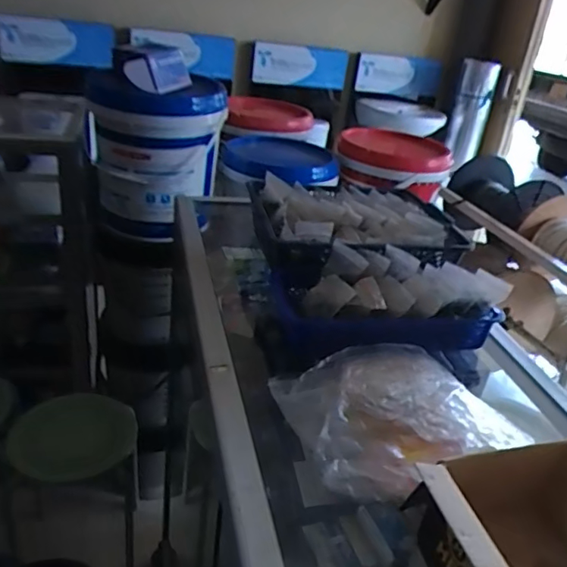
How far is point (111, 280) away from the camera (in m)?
1.473

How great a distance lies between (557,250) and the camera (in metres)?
1.715

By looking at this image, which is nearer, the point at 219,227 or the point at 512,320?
the point at 219,227

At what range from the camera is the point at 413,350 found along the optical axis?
62.3 centimetres

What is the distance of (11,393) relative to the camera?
5.232 feet

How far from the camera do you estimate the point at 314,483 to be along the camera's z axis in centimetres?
60.7

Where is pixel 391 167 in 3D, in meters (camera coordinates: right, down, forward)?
(0.298, -0.319, 1.499)

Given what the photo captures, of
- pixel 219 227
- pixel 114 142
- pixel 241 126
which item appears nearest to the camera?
pixel 114 142

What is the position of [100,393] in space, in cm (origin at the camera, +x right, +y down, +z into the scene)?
(-53.1, 31.8, 157.5)

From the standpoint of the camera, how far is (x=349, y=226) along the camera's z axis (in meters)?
0.819

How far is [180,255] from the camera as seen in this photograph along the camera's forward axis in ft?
4.316

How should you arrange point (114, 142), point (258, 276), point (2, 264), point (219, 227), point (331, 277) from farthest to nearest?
point (2, 264), point (219, 227), point (114, 142), point (258, 276), point (331, 277)

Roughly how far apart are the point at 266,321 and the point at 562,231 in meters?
1.278

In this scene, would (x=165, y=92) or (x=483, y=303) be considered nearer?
(x=483, y=303)

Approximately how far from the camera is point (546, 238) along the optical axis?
5.687 feet

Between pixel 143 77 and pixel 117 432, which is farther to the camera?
pixel 117 432

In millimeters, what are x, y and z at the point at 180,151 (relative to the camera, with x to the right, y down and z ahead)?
(-231, -296, 1223)

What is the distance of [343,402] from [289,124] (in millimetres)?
1367

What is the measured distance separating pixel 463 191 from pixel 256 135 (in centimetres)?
90.5

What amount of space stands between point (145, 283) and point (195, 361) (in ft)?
0.811

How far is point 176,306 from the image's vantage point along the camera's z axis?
1.401 metres

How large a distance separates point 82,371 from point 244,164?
779mm

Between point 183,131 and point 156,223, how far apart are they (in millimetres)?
231
